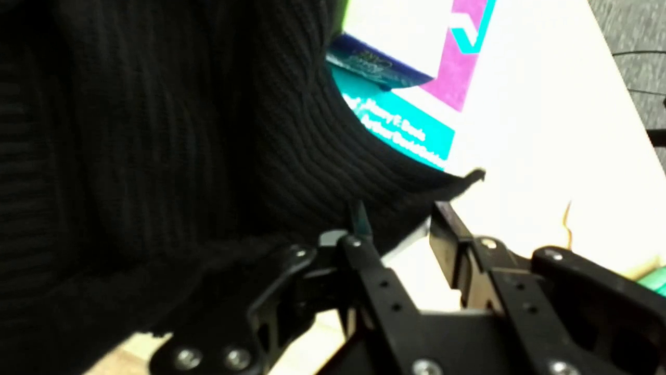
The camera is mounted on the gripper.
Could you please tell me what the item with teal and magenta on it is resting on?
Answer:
The white surface
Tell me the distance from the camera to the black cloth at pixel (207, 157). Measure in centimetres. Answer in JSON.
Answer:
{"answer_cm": 15.8}
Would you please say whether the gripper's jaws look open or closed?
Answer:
Open, at least partly
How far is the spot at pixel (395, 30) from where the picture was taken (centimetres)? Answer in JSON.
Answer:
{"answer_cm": 16.7}
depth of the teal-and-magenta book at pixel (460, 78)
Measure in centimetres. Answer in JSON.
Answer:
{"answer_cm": 23.9}
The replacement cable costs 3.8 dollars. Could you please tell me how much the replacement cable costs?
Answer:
3.8 dollars
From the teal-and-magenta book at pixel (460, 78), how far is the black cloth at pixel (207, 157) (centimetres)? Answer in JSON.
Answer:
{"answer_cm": 16.4}
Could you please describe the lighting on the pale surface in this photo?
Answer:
The pale surface is very bright and looks overexposed.
